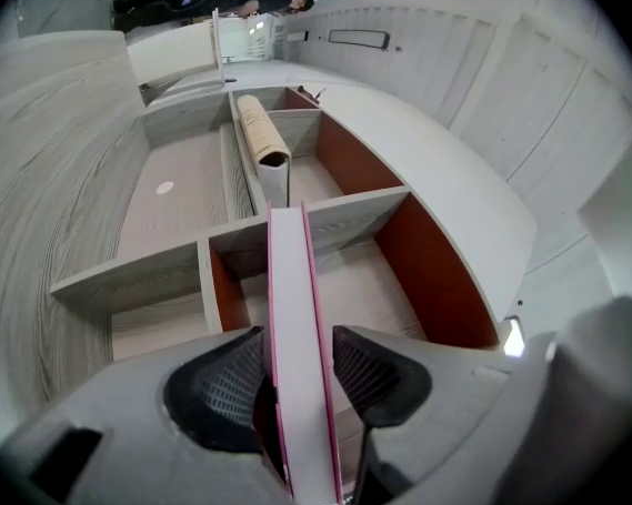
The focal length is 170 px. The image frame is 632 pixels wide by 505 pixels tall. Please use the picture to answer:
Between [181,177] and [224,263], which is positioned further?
[181,177]

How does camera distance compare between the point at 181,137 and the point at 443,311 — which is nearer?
the point at 443,311

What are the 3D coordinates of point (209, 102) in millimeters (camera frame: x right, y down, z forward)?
(-363, -528, 394)

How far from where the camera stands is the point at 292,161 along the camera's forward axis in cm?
42.3

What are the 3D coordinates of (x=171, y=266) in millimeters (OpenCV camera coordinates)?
(-164, 18, 153)

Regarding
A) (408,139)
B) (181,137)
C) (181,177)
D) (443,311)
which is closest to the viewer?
(443,311)

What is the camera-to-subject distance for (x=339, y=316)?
0.26 metres

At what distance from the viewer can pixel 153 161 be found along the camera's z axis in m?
0.37

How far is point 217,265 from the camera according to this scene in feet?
0.48

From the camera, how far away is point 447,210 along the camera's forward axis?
17.65 inches

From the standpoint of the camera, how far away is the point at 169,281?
0.571 feet

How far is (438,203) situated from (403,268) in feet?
1.08

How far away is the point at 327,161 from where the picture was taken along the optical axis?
406 millimetres

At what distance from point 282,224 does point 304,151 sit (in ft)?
1.26

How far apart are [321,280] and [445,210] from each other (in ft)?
1.51

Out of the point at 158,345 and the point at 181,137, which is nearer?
the point at 158,345

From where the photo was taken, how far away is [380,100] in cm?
109.4

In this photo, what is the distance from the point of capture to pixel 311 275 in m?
0.12

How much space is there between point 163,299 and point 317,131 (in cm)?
50.6

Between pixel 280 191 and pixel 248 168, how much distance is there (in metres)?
0.06

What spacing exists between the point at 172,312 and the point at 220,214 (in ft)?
0.69

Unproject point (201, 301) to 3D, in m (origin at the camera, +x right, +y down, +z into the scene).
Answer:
(-0.180, 0.079, 0.227)

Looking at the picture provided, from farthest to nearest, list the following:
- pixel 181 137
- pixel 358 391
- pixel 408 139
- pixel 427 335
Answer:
pixel 408 139, pixel 181 137, pixel 427 335, pixel 358 391
